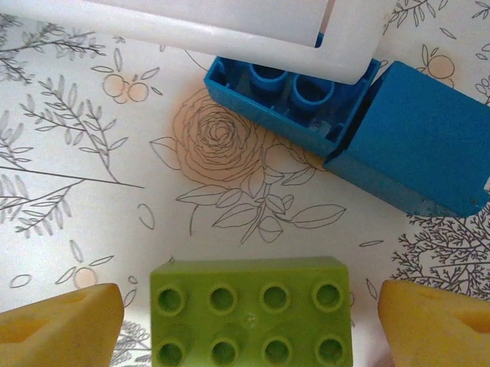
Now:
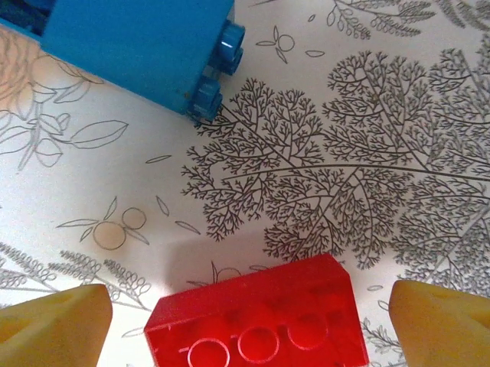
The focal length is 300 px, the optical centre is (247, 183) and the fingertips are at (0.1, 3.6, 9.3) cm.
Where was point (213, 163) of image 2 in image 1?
[423, 251]
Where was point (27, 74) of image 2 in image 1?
[261, 159]
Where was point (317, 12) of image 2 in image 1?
out of view
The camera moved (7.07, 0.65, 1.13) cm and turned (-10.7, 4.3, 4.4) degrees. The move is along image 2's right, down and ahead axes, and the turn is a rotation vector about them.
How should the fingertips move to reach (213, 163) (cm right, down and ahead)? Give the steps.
In image 1: (423, 251)
Lens distortion: small
Without the rotation = (423, 251) rotated by (10.7, -4.3, -4.4) degrees = (393, 180)
Parallax in x = 393 - 213 = 180 px
Pixels from centre = 393 - 247 = 146 px
Depth = (focal length * move right - pixels from centre * move ahead) / parallax = (300 * 7.07 - 146 * 1.13) / 180 = (2121 - 164.98) / 180 = 1956.02 / 180 = 10.9 cm
Right of the camera = (x - centre x) * depth / focal length = (213 - 247) * 10.9 / 300 = -1.2 cm
Down from the camera = (y - centre y) * depth / focal length = (163 - 183) * 10.9 / 300 = -0.7 cm
Offset = (right, down, depth) - fingertips = (-1.2, -0.7, 10.9) - (0.1, 3.6, 9.3) = (-1.3, -4.3, 1.6) cm
Would the fingertips close on that exact spot? no
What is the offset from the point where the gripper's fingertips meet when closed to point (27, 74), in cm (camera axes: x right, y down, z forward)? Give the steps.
In image 1: (261, 159)
Lens distortion: small
Without the rotation = (261, 159) rotated by (10.7, -4.3, -4.4) degrees = (234, 101)
Parallax in x = 234 - 27 = 207 px
Pixels from centre = 234 - 247 = -13 px
Depth = (focal length * move right - pixels from centre * move ahead) / parallax = (300 * 7.07 - (-13) * 1.13) / 207 = (2121 - (-14.69)) / 207 = 2135.69 / 207 = 10.3 cm
Right of the camera = (x - centre x) * depth / focal length = (27 - 247) * 10.3 / 300 = -7.6 cm
Down from the camera = (y - centre y) * depth / focal length = (74 - 183) * 10.3 / 300 = -3.7 cm
Offset = (right, down, depth) - fingertips = (-7.6, -3.7, 10.3) - (0.1, 3.6, 9.3) = (-7.7, -7.3, 1.0) cm
Would the fingertips close on that exact spot? no
